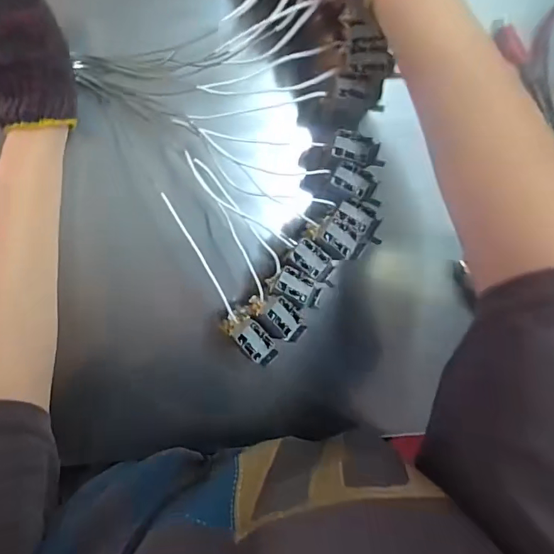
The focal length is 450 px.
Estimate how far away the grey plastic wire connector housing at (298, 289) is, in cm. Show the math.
Edges: (278, 274), (318, 298)
Actual span ≈ 3.9 cm
Span in the image = √((318 - 278)² + (298 - 274)²) = 47 px
Distance from the camera = focal length × actual span / span in the image = 450 × 3.9 / 47 = 37.3 cm
